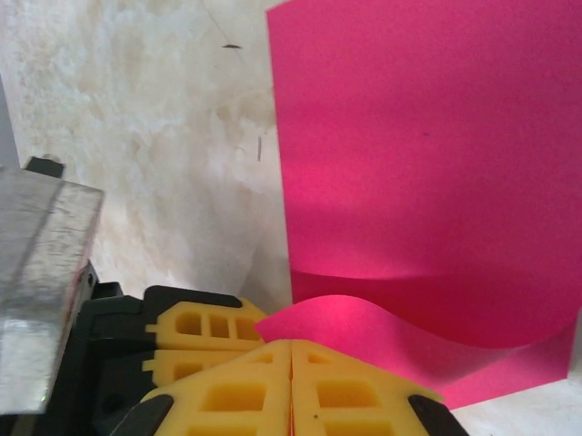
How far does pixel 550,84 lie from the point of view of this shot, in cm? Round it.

Looks like 8 centimetres.

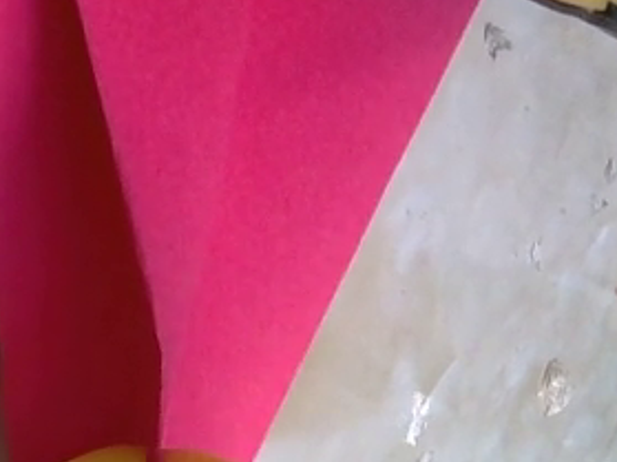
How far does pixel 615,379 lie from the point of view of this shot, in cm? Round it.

Looks like 27 centimetres.

